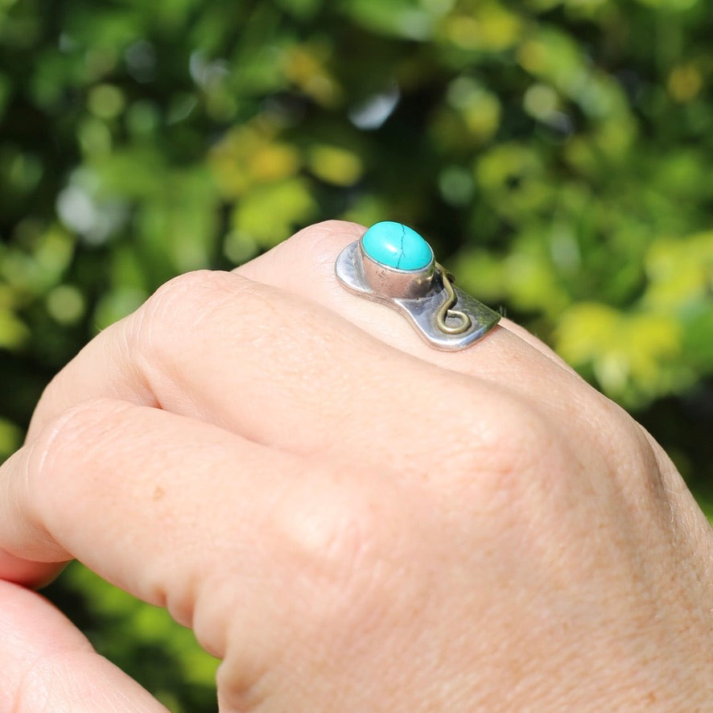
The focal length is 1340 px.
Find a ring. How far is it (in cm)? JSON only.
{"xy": [414, 285], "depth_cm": 16.1}
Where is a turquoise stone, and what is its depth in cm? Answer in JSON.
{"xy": [397, 246], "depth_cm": 16.1}
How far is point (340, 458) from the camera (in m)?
0.14
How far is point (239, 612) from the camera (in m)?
0.14
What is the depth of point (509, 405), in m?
0.15
